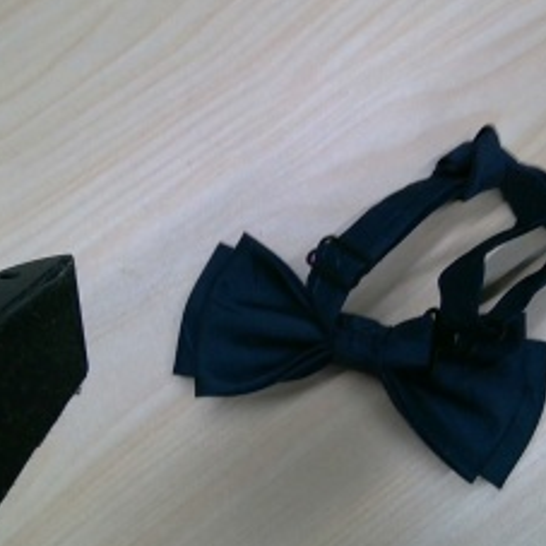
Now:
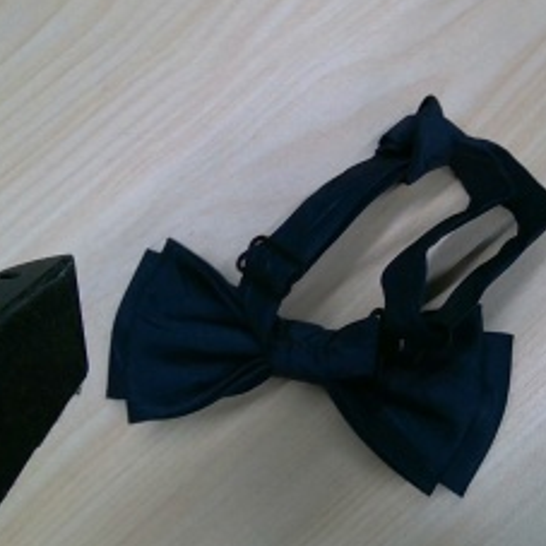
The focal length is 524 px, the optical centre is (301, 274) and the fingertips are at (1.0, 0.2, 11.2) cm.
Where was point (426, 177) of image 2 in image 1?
[479, 196]
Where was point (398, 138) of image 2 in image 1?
[457, 160]
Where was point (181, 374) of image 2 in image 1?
[247, 355]
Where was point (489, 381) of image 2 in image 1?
[530, 382]
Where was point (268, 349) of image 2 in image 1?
[331, 337]
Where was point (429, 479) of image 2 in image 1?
[471, 470]
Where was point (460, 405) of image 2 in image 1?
[502, 402]
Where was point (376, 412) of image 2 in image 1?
[424, 404]
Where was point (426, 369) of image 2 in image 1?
[475, 365]
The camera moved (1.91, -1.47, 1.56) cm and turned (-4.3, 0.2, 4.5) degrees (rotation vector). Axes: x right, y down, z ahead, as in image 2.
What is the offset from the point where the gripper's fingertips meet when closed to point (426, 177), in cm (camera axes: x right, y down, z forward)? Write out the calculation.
Match in image 1: (479, 196)
Lens distortion: small
Without the rotation = (479, 196) rotated by (4.3, -0.2, -4.5) degrees = (471, 141)
Shift in x = 471 - 426 = 45 px
Pixels from centre = 471 - 301 = 170 px
Depth = (focal length × move right - pixels from centre × move ahead) / shift = (524 × 1.91 - 170 × 1.56) / 45 = (1000.84 - 265.2) / 45 = 735.64 / 45 = 16.3 cm
Right of the camera = (x - centre x) × depth / focal length = (426 - 301) × 16.3 / 524 = 3.9 cm
Down from the camera = (y - centre y) × depth / focal length = (177 - 274) × 16.3 / 524 = -3.0 cm
From the fingertips = (right, down, depth) - fingertips = (3.9, -3.0, 16.3) - (1.0, 0.2, 11.2) = (2.9, -3.2, 5.1) cm
Would closing now pinch that exact spot? no
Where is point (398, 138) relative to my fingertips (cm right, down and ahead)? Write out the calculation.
Match in image 1: (457, 160)
Lens distortion: small
Without the rotation = (457, 160) rotated by (4.3, -0.2, -4.5) degrees = (447, 106)
Shift in x = 447 - 398 = 49 px
Pixels from centre = 447 - 301 = 146 px
Depth = (focal length × move right - pixels from centre × move ahead) / shift = (524 × 1.91 - 146 × 1.56) / 49 = (1000.84 - 227.76) / 49 = 773.08 / 49 = 15.8 cm
Right of the camera = (x - centre x) × depth / focal length = (398 - 301) × 15.8 / 524 = 2.9 cm
Down from the camera = (y - centre y) × depth / focal length = (138 - 274) × 15.8 / 524 = -4.1 cm
From the fingertips = (right, down, depth) - fingertips = (2.9, -4.1, 15.8) - (1.0, 0.2, 11.2) = (1.9, -4.3, 4.6) cm
Would closing now pinch that exact spot? no
